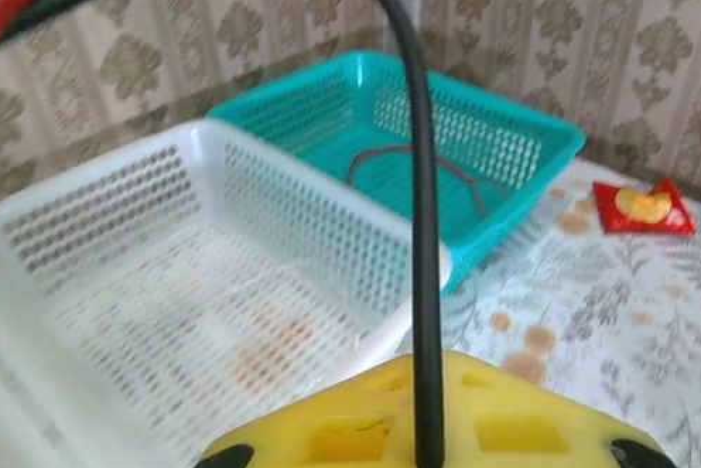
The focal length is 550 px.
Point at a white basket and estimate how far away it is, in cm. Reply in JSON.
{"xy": [192, 280], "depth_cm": 53.4}
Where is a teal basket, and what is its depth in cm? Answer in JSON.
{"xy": [342, 108], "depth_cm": 75.9}
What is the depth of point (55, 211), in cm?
49.1
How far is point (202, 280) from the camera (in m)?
0.535
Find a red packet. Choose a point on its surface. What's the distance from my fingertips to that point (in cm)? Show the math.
Where the fingertips would meet: pixel (432, 380), depth ≈ 9.4 cm
Red packet: pixel (629, 209), depth ≈ 62.1 cm
Forward = object depth − fingertip depth = 62.1 − 9.4 = 52.7 cm
Right of the fingertips ≈ 23.3 cm
Down from the fingertips ≈ 0.1 cm
Straight-line distance = √(forward² + right² + down²) = √(52.7² + 23.3² + 0.1²) = 57.6 cm
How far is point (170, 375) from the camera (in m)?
0.450
